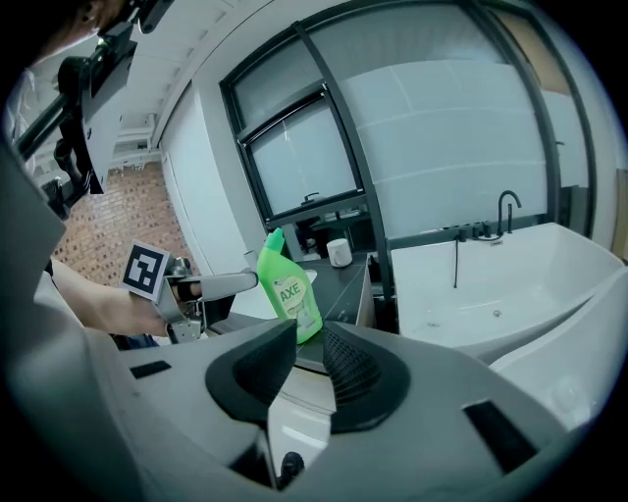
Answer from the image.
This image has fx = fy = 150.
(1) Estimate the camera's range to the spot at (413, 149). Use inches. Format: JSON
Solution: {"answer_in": 28.3}
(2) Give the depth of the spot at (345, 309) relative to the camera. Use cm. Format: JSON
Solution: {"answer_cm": 34.5}
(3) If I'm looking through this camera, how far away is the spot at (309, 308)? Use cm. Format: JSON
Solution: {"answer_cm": 28.5}
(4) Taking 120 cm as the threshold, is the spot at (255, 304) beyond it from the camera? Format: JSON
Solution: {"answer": false}
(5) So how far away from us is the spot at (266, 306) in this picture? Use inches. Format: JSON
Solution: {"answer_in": 18.4}
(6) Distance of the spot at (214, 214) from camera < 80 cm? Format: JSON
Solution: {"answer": false}
